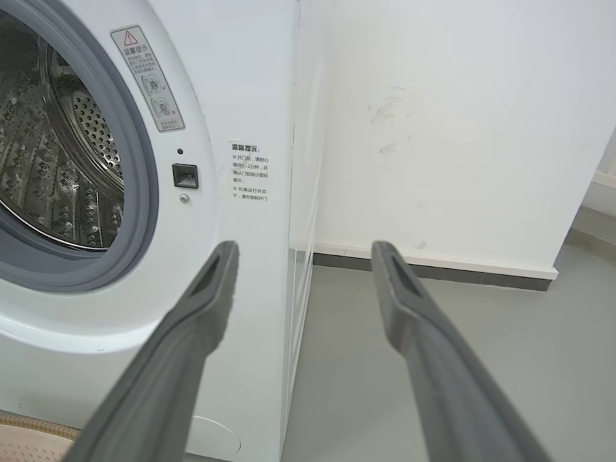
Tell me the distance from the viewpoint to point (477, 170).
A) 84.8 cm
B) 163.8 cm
A)
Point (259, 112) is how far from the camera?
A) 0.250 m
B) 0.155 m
A)
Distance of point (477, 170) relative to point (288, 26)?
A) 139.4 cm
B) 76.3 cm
B)
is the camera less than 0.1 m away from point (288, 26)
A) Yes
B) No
B)
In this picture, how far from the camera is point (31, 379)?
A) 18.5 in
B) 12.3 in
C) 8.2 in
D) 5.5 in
A)
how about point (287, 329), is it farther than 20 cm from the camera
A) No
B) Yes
B)
